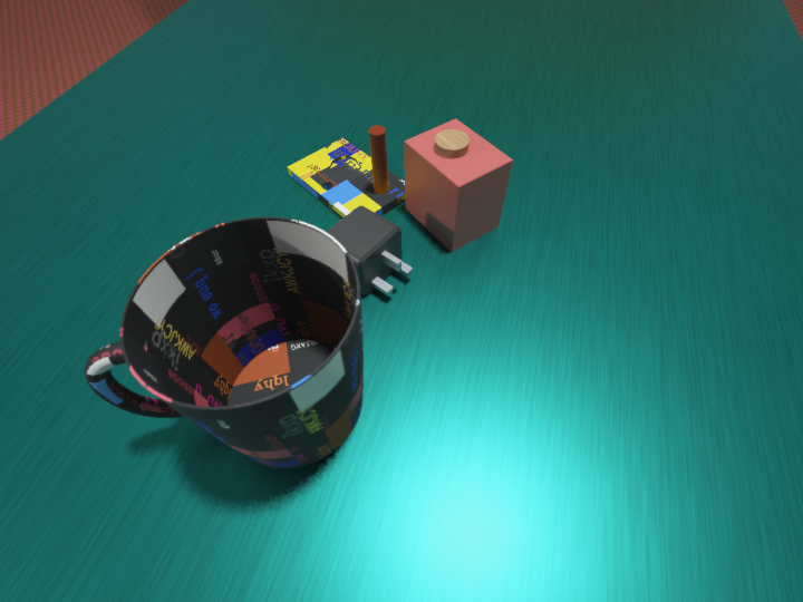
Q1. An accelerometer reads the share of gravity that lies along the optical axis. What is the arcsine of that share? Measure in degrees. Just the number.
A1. 54

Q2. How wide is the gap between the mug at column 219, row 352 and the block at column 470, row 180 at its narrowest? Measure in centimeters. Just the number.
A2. 11.2

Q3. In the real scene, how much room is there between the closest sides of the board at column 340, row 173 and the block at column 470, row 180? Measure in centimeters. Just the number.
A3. 0.6

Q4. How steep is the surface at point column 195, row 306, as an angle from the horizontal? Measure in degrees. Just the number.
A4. 86

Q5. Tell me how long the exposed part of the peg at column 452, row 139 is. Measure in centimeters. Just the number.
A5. 0.7

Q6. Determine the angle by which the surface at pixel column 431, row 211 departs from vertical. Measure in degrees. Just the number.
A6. 0

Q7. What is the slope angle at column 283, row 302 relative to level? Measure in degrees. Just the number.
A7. 85

